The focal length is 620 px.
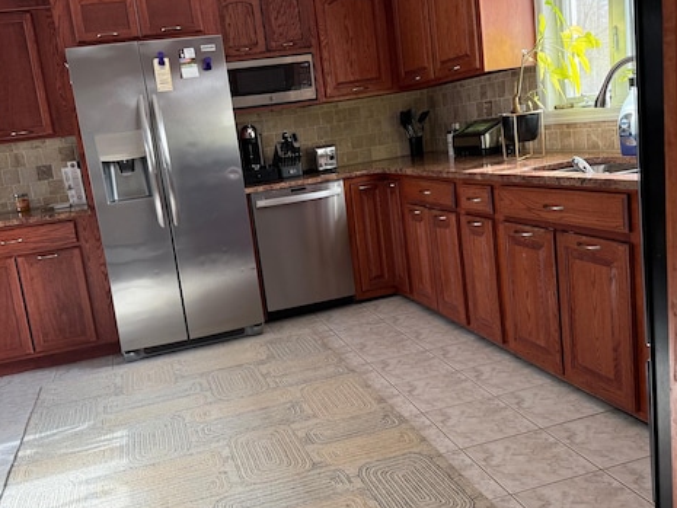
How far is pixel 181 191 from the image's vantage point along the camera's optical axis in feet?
11.5

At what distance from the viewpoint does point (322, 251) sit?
3973mm

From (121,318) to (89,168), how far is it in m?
0.88

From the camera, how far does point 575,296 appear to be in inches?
96.7

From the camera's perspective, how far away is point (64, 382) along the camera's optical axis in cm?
339

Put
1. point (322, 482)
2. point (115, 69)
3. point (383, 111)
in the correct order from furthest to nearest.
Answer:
point (383, 111)
point (115, 69)
point (322, 482)

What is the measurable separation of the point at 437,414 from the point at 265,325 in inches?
66.2

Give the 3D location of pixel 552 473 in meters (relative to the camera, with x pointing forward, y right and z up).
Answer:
(2.09, 0.69, -0.71)

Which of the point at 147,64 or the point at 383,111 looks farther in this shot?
the point at 383,111

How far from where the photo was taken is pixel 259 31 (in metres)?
3.93

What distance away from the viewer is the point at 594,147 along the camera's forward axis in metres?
3.09

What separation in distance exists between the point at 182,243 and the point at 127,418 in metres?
1.11

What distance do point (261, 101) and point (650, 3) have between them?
119 inches

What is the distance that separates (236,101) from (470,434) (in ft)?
8.27

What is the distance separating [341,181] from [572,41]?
1.50 m

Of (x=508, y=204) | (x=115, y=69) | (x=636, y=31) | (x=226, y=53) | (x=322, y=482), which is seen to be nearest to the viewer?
(x=636, y=31)

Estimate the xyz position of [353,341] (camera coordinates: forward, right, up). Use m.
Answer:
(3.51, 0.08, -0.49)

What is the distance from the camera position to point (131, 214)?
136 inches

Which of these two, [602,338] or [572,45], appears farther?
[572,45]

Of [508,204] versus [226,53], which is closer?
[508,204]

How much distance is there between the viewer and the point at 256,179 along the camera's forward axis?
3.93m

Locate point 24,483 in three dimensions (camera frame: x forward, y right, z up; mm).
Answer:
(2317, -1210, -886)

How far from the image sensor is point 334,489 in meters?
2.10
